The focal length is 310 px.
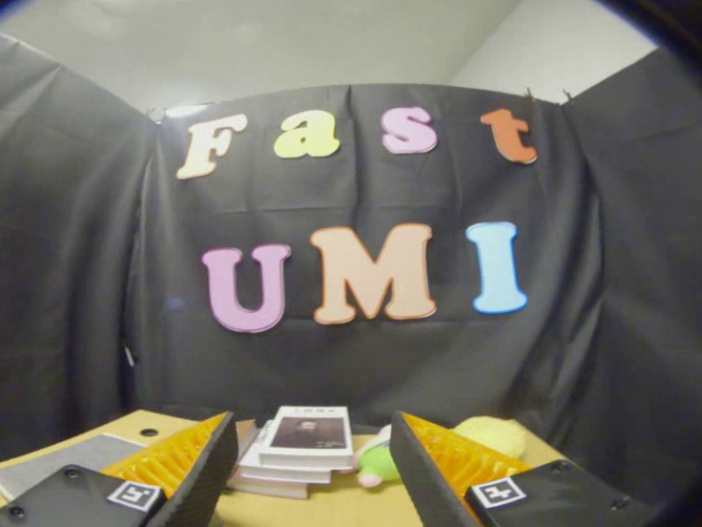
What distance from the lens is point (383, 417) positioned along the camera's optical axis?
2.696 ft

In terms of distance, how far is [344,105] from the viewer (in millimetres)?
1109

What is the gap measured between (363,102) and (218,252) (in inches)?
34.38

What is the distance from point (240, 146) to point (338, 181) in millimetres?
454

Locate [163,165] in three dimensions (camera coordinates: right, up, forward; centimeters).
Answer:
(-77.9, 50.7, 110.7)

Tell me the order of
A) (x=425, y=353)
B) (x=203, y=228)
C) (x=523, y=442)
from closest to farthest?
(x=523, y=442) < (x=425, y=353) < (x=203, y=228)

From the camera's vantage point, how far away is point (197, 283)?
98.3cm

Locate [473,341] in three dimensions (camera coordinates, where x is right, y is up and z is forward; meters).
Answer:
(0.366, -0.252, 0.847)

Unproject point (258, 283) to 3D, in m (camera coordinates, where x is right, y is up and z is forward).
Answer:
(-0.299, -0.069, 0.974)

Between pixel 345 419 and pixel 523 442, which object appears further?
pixel 345 419

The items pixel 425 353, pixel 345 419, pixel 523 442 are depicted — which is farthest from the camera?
pixel 425 353

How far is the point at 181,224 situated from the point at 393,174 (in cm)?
78.9

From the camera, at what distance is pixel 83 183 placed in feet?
2.492

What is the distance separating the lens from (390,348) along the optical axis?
878 mm

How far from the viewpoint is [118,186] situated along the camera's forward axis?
94.9 cm

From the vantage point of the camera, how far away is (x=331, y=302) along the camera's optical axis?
924 millimetres

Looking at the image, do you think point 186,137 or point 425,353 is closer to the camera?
point 425,353

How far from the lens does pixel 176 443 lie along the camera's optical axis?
89 mm

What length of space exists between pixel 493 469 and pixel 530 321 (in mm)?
913

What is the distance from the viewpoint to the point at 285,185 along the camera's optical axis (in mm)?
1044

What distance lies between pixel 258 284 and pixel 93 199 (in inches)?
28.59

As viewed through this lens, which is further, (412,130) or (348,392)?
(412,130)

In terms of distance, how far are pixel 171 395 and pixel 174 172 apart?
3.329 feet
